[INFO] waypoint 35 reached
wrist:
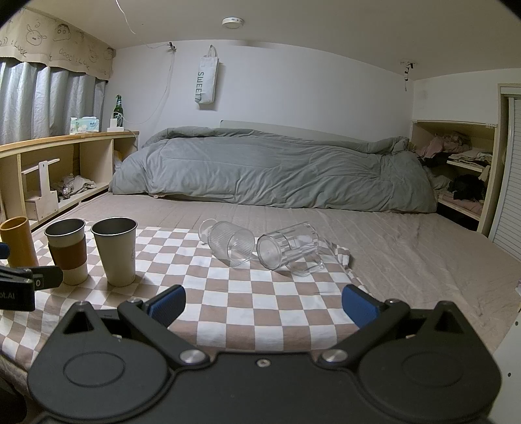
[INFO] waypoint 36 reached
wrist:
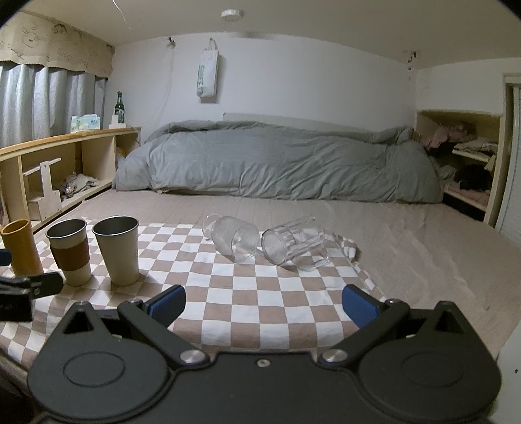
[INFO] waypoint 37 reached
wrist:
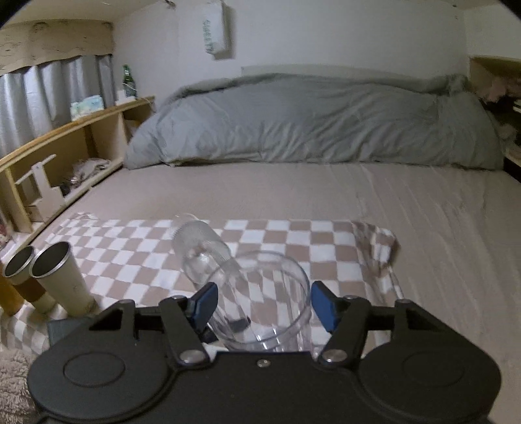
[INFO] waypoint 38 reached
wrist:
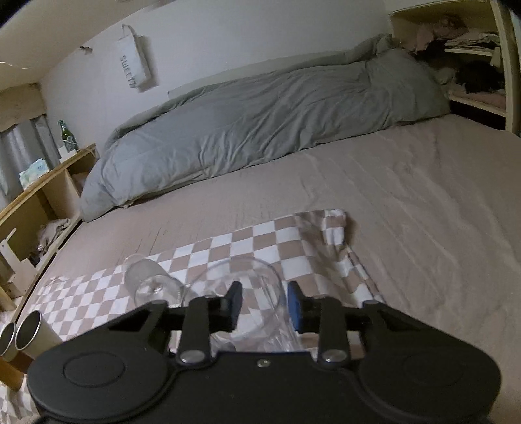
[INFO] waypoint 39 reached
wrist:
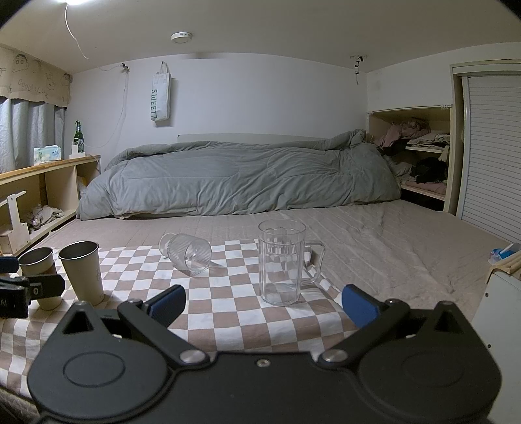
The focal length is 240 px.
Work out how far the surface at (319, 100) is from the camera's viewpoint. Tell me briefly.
Roughly 153.3 cm.
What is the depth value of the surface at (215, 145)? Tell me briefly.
I'd estimate 142.4 cm.
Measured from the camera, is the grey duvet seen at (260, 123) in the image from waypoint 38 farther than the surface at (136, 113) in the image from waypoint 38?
No
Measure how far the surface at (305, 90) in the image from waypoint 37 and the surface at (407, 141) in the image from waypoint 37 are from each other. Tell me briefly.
51.9 cm
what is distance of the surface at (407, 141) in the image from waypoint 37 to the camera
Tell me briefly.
Roughly 84.7 cm from the viewpoint.
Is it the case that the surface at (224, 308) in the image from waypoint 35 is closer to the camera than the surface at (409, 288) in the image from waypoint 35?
Yes
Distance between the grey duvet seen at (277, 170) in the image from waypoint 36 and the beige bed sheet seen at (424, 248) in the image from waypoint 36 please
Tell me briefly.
Estimated: 76.2 cm.
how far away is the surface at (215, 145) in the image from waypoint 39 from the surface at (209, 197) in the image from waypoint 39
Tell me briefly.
About 43.9 cm.
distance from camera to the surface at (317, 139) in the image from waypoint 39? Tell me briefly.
Depth: 157.8 cm.
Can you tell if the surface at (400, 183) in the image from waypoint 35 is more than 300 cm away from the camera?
No
